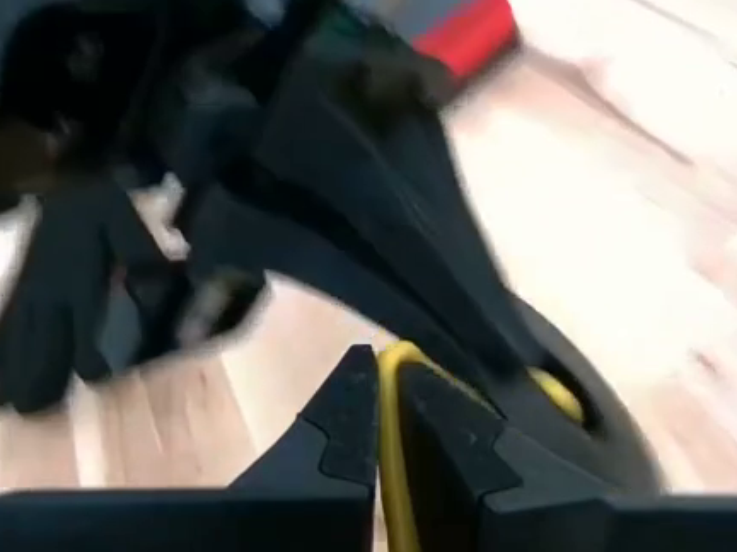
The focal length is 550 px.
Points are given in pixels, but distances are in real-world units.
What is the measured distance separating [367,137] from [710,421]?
197 millimetres

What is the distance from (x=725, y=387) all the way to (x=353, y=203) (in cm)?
19.8

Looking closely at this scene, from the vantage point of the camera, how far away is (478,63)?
14.33 inches

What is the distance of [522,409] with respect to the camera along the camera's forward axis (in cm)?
11.9

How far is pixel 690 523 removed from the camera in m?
0.037

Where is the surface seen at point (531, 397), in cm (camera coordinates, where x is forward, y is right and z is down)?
(12.0, 3.5, 2.6)

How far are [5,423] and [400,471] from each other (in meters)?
0.293

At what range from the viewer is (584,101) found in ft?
1.126

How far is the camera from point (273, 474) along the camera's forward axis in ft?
0.196

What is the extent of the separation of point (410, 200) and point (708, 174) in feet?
0.807

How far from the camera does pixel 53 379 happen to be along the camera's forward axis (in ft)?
0.942

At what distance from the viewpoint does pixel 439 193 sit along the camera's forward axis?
5.05 inches

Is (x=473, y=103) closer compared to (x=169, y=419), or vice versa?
(x=169, y=419)

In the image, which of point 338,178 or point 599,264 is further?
point 599,264

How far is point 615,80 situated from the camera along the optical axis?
34.7cm

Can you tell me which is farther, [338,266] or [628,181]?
[628,181]

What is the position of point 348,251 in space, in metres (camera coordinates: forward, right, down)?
(0.127, -0.005, -0.006)
